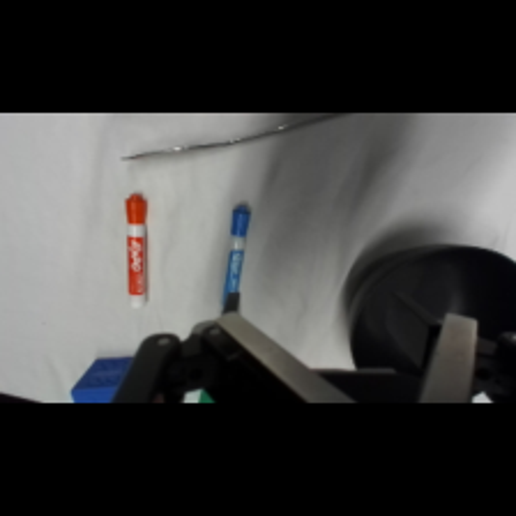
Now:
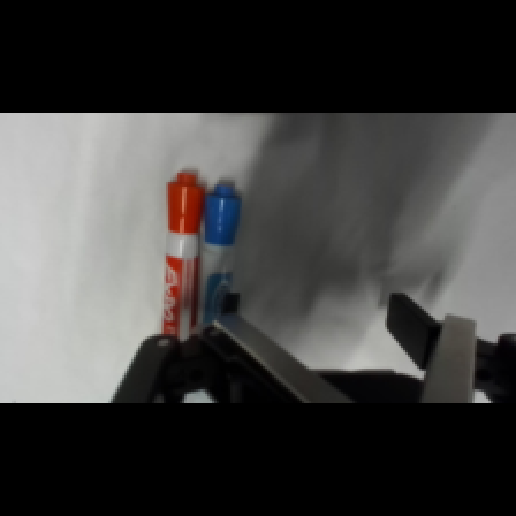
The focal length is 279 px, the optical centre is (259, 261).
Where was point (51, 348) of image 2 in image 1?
[67, 290]
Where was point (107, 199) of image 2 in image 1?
[88, 209]
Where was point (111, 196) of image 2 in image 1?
[90, 207]
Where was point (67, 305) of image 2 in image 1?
[73, 265]
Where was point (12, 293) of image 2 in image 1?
[45, 260]
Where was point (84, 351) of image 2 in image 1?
[84, 291]
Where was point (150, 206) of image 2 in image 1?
[110, 211]
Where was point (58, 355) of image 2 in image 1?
[70, 294]
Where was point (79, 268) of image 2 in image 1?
[77, 245]
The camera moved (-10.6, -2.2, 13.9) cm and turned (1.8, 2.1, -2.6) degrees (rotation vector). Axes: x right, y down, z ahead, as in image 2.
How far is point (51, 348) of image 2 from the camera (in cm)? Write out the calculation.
In image 1: (67, 290)
Lens distortion: small
Corrected for the turn = (67, 290) rotated by (-1.8, -2.1, 2.6) degrees = (49, 291)
Shift in y = 291 - 348 = -57 px
Pixels from centre = 291 - 261 = 30 px
Depth = (focal length * move down - pixels from centre * move ahead) / shift = (279 * (-2.2) - 30 * 13.9) / (-57) = (-613.8 - 417) / (-57) = -1030.8 / (-57) = 18.1 cm
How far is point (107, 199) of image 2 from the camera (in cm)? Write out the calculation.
In image 1: (88, 209)
Lens distortion: small
Corrected for the turn = (88, 209) rotated by (-1.8, -2.1, 2.6) degrees = (77, 209)
Shift in x = 77 - 107 = -30 px
Pixels from centre = 77 - 259 = -182 px
Depth = (focal length * move right - pixels from centre * move ahead) / shift = (279 * (-10.6) - (-182) * 13.9) / (-30) = (-2957.4 - (-2529.8)) / (-30) = -427.6 / (-30) = 14.3 cm
